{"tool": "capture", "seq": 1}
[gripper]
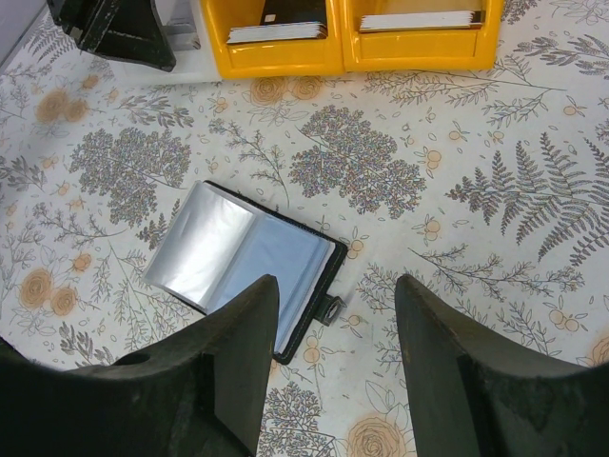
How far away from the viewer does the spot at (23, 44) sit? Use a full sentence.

The estimated depth of the spot at (23, 44) from the camera is 56.7 centimetres.

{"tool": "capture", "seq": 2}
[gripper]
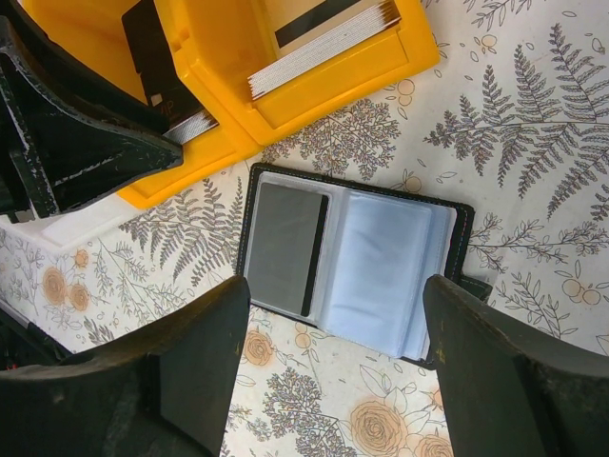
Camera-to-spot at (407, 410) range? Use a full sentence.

The distance from the camera to the spot at (407, 410) is 26.0 centimetres.

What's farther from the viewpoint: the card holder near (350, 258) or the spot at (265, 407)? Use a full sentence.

Between the card holder near (350, 258) and the spot at (265, 407), the greater distance from the camera belongs to the spot at (265, 407).

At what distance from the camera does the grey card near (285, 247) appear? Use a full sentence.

The camera's distance to the grey card near (285, 247) comes out to 28.9 centimetres.

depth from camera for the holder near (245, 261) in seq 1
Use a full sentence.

Along the camera's viewing axis, the holder near (245, 261) in seq 1 is 33.9 centimetres out.

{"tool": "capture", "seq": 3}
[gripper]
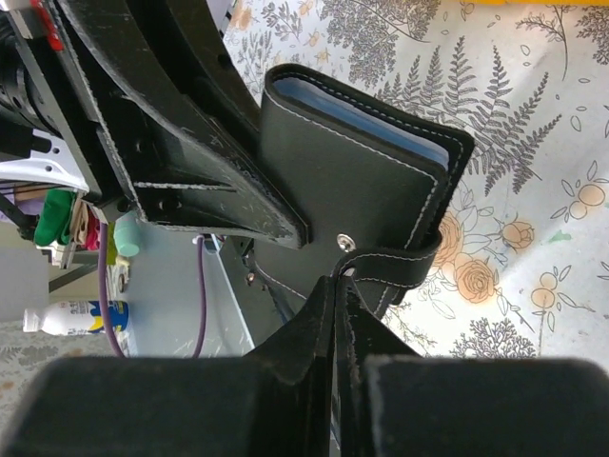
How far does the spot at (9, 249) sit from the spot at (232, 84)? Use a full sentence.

The straight-line distance between the spot at (232, 84) and the spot at (9, 249) is 277.1 centimetres.

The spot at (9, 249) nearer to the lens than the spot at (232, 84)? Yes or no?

no

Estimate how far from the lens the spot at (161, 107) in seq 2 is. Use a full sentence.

The spot at (161, 107) in seq 2 appears at a camera distance of 34.4 centimetres.

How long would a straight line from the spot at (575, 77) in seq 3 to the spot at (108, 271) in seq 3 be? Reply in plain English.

Straight-line distance, the spot at (575, 77) in seq 3 to the spot at (108, 271) in seq 3: 96.5 centimetres.

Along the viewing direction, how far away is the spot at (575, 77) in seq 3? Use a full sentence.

Looking through the camera, the spot at (575, 77) in seq 3 is about 21.6 centimetres away.

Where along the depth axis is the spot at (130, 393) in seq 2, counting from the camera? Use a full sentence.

The distance from the camera to the spot at (130, 393) in seq 2 is 6.8 centimetres.

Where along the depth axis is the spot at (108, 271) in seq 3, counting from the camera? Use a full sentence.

The spot at (108, 271) in seq 3 appears at a camera distance of 95.9 centimetres.

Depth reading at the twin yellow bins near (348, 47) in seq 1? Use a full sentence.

Looking through the camera, the twin yellow bins near (348, 47) in seq 1 is about 33.4 centimetres away.

